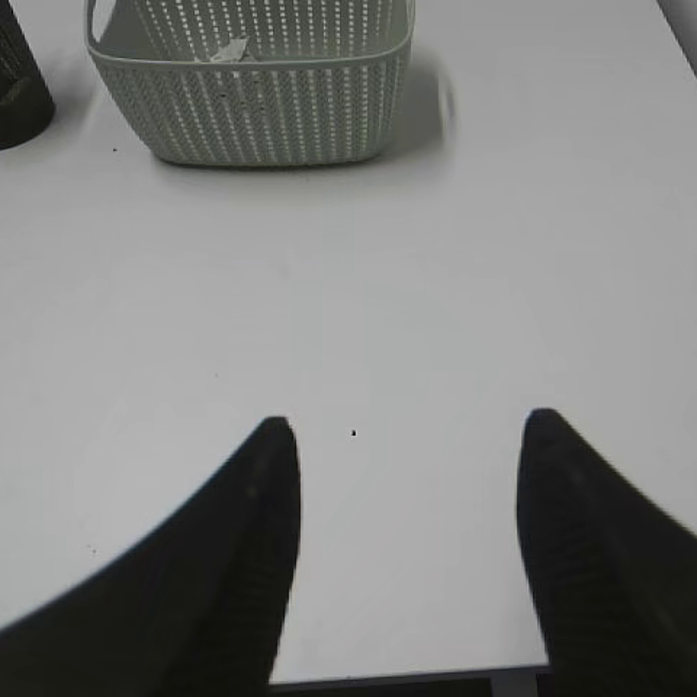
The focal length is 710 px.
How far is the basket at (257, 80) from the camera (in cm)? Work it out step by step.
Physical size ≈ 18.4 cm
Edge pixels: (105, 84), (404, 84)
Apparent size = 404 - 105 = 299 px
Distance from the camera = focal length * physical size / apparent size = 710 * 18.4 / 299 = 43.7 cm
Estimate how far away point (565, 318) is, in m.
0.415
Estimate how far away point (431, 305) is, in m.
0.421
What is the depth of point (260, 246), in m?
0.452
